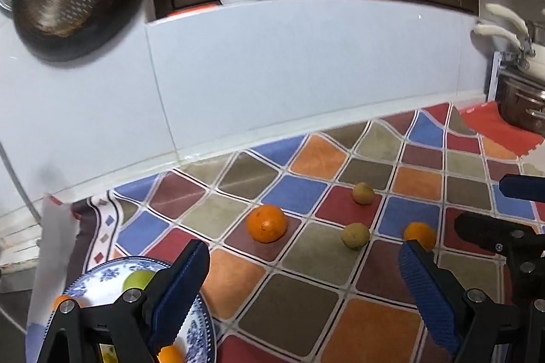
How far back from the lens is the large orange seen at (266, 223) (cm)? Digits only. Answer: 26.0
narrower than 2cm, the large orange seen at (266, 223)? Answer: no
Please determine how far apart the large orange seen at (266, 223) and the plate seen at (206, 332) are. Answer in cm. Digits only. Answer: 12.4
